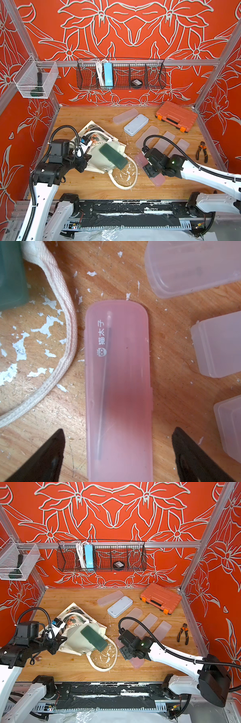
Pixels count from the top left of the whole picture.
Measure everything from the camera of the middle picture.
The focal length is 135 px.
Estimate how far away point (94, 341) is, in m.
0.151
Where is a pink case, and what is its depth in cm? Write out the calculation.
Location: (119, 366)
Opposite edges: (85, 391), (152, 390)
Size in the image = √((152 - 85)² + (391 - 390)²) = 67 px
Real size ≈ 8.3 cm
Depth = focal length · real size / size in the image = 135 · 8.3 / 67 = 16.7 cm
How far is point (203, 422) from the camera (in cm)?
18.6
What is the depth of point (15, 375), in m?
0.160
